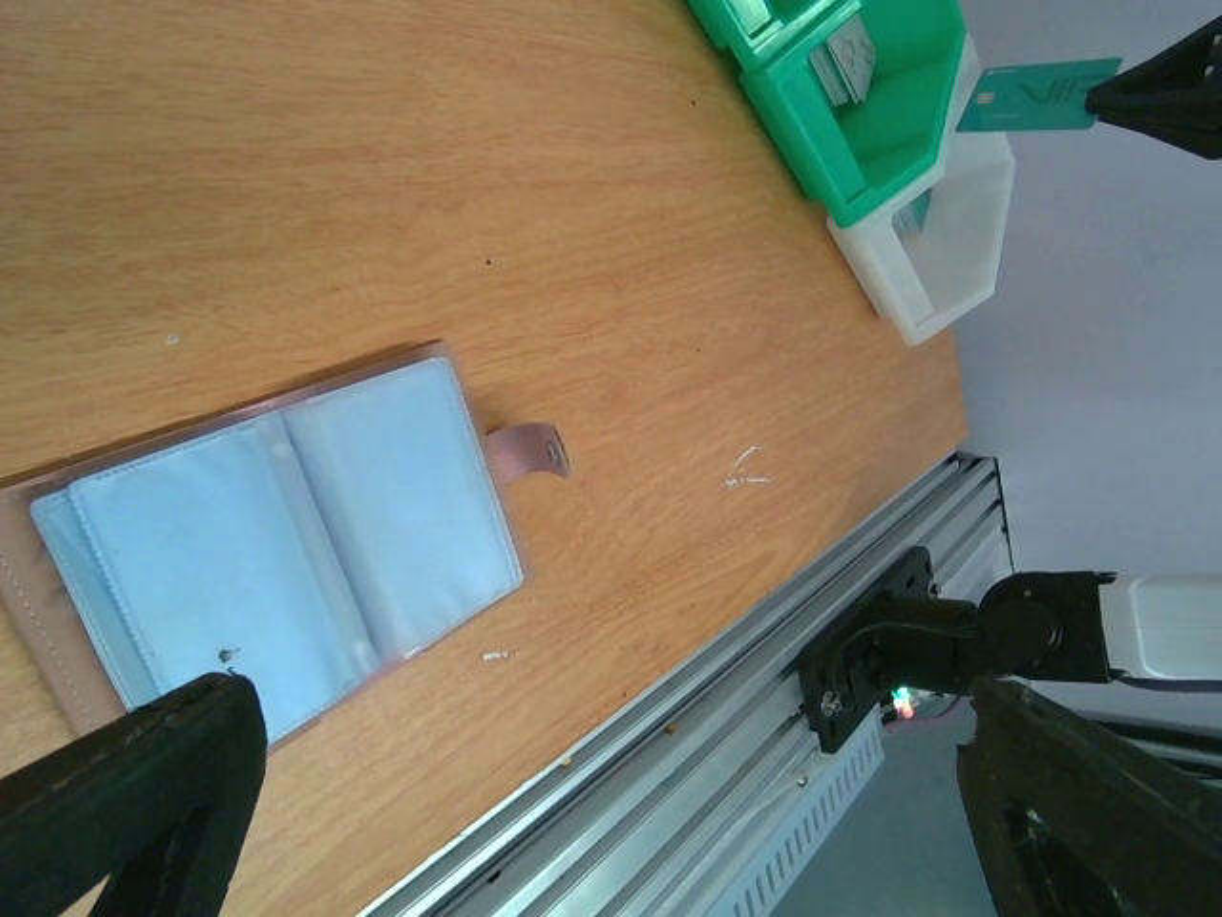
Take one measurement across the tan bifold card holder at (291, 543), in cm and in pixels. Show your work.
True size ≈ 10.0 cm
Edge pixels: (243, 407), (341, 698)
Size in pixels = √((341 − 243)² + (698 − 407)²) = 307 px
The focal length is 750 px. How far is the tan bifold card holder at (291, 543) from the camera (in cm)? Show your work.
Depth = focal length × true size ÷ size in pixels = 750 × 10.0 ÷ 307 = 24.4 cm
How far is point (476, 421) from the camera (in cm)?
29.5
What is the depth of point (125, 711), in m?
0.207
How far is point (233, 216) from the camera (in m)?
0.238
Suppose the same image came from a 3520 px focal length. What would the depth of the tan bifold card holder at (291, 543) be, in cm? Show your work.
Depth = focal length × true size ÷ size in pixels = 3520 × 10.0 ÷ 307 = 114.7 cm
